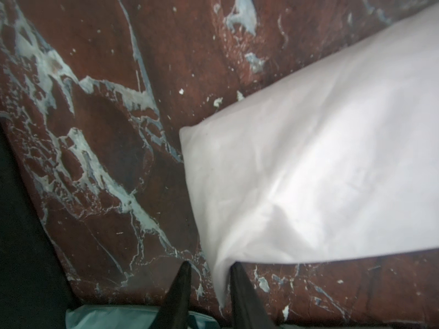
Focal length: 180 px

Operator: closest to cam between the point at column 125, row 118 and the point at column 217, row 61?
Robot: the point at column 217, row 61
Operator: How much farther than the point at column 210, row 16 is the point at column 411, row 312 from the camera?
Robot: 2.5 cm
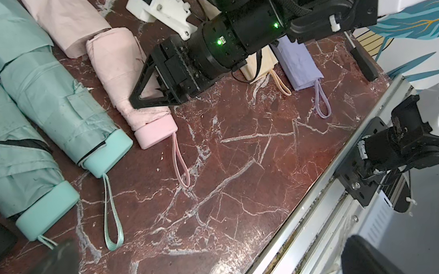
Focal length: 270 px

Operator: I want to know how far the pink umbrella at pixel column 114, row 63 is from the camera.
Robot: 33.4 cm
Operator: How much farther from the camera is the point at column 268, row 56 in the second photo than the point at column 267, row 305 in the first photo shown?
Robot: 31.9 cm
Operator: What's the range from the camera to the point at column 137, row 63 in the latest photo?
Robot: 35.4 cm
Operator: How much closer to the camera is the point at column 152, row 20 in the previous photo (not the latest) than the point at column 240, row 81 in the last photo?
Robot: 37.2 cm
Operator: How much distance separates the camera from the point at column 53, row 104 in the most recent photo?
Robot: 28.9 cm
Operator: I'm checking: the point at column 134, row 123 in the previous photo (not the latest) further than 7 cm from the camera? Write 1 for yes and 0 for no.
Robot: 1
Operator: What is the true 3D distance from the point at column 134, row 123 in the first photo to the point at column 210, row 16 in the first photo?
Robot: 7.3 cm
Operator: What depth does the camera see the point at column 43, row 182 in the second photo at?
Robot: 27.5 cm
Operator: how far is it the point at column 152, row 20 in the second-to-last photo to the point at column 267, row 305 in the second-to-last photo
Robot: 18.9 cm
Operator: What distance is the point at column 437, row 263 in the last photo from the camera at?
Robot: 51.1 cm
